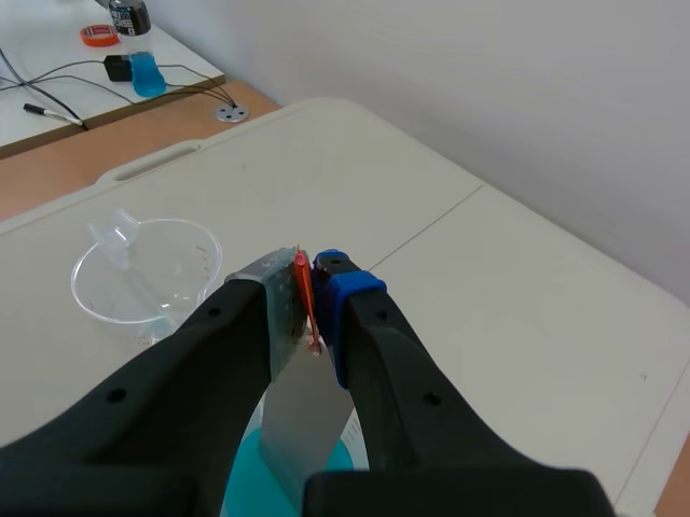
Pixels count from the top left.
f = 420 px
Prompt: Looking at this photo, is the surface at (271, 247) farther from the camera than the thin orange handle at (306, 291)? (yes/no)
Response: yes

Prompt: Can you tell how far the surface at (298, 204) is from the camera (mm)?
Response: 453

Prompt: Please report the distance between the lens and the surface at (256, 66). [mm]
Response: 953

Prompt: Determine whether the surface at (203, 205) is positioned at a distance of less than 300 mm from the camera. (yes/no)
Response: no

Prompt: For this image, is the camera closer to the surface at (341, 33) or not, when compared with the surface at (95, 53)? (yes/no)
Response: yes

